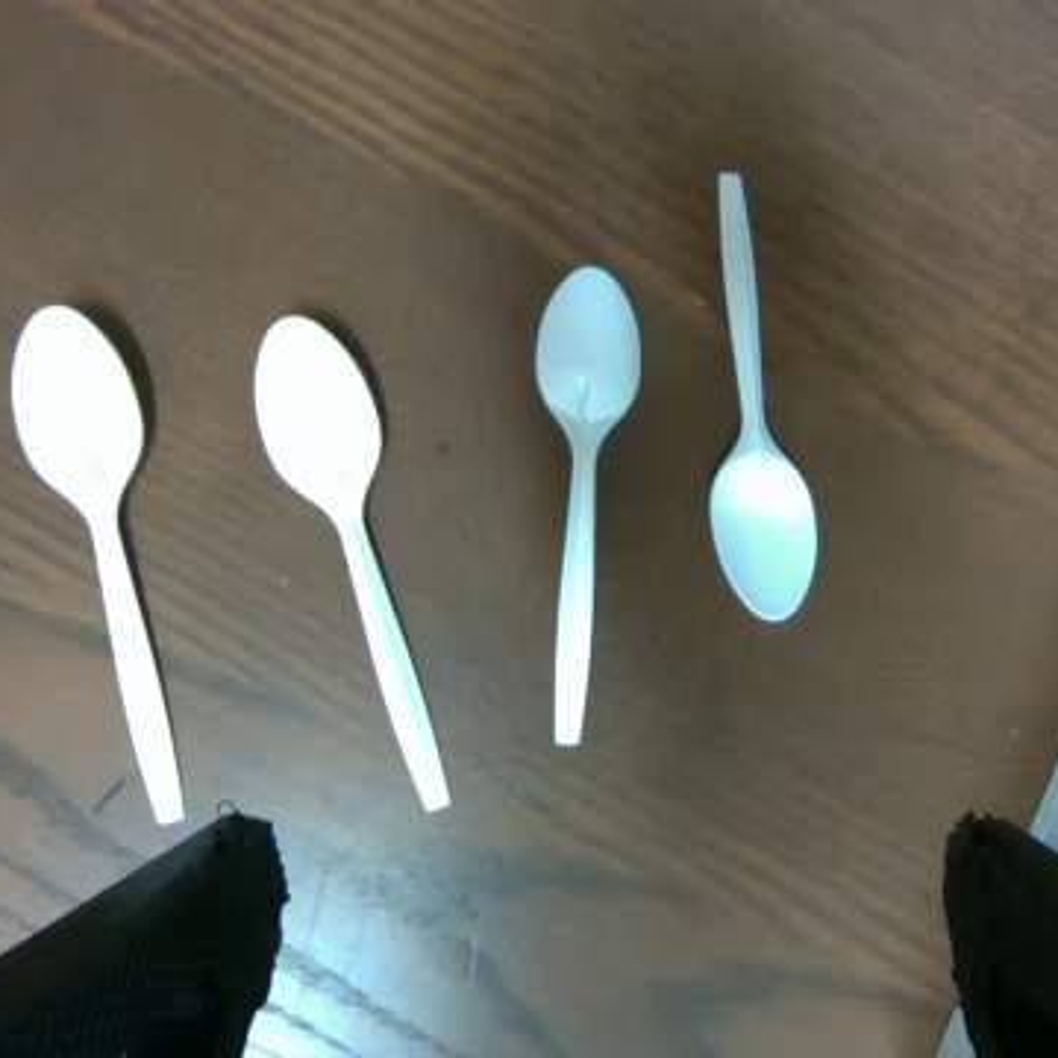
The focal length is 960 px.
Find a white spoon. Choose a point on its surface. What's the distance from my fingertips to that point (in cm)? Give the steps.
Where the fingertips would meet: pixel (594, 868), depth ≈ 9.5 cm
White spoon: pixel (586, 333), depth ≈ 34.1 cm
Ahead = object depth - fingertip depth = 34.1 - 9.5 = 24.6 cm
Right of the fingertips ≈ -0.5 cm
Down from the fingertips ≈ -10.4 cm
Distance = sqrt(ahead^2 + right^2 + down^2) = sqrt(24.6^2 + (-0.5)^2 + (-10.4)^2) = 26.7 cm
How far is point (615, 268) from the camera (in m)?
0.349
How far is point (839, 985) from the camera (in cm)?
32.7
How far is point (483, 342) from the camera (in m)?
0.339
